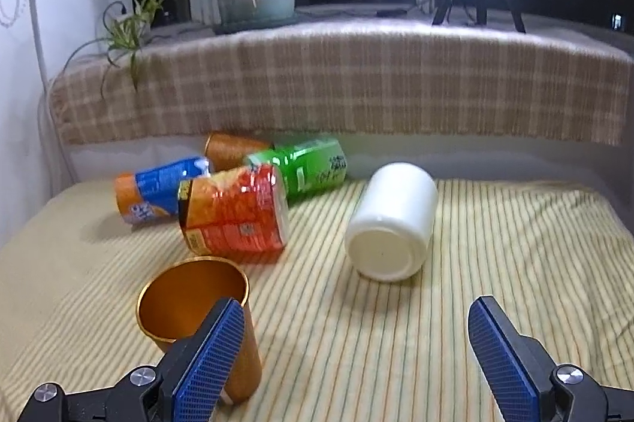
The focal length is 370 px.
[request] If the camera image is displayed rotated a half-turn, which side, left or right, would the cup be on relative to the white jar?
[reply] right
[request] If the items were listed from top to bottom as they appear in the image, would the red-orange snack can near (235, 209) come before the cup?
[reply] yes
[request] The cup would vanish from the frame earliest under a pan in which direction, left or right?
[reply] right
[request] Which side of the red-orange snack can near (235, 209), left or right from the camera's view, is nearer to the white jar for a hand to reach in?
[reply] right
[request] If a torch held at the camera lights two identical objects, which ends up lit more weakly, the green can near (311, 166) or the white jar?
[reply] the green can
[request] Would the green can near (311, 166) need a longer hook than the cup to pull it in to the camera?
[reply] yes
